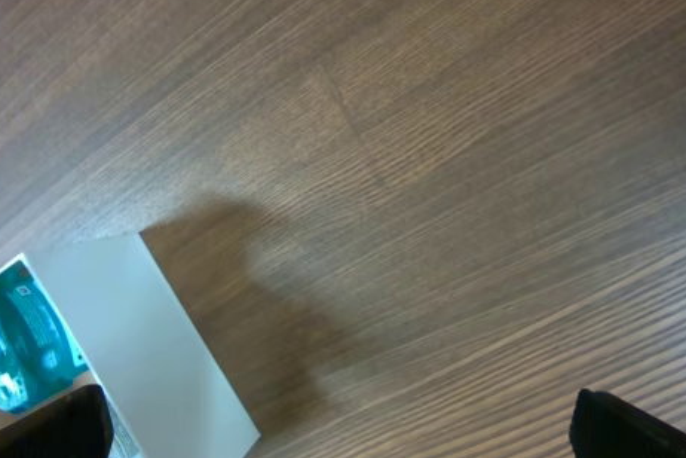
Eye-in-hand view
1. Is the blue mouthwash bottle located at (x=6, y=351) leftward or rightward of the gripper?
Left
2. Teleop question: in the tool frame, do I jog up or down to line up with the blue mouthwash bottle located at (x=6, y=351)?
Down
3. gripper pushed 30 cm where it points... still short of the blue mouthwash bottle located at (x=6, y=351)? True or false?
False
